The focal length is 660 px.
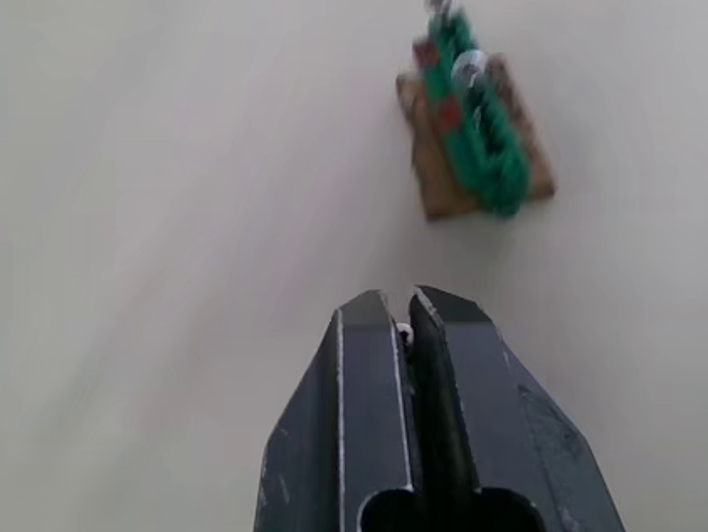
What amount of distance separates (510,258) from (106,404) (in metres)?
0.080

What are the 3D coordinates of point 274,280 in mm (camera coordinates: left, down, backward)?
(16, 3, -130)

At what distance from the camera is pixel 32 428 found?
0.121 m

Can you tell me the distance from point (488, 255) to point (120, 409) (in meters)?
0.074

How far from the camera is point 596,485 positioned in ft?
0.207

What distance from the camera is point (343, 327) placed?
0.266 feet

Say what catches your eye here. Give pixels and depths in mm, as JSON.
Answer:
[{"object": "small green-brown connector block", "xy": [475, 147], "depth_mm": 126}]

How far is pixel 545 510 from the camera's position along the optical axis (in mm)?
60

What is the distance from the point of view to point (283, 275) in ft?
0.426

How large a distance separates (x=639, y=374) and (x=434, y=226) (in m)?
0.046

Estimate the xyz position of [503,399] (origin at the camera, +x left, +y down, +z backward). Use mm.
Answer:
(-16, 14, -69)

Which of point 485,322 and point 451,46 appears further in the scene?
point 451,46

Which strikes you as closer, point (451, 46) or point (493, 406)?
point (493, 406)

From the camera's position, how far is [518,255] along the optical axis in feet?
0.404

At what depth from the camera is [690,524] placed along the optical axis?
0.305ft

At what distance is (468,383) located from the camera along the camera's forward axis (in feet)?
0.230

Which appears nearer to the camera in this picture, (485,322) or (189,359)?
(485,322)

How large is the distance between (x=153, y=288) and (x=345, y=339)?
0.068 meters
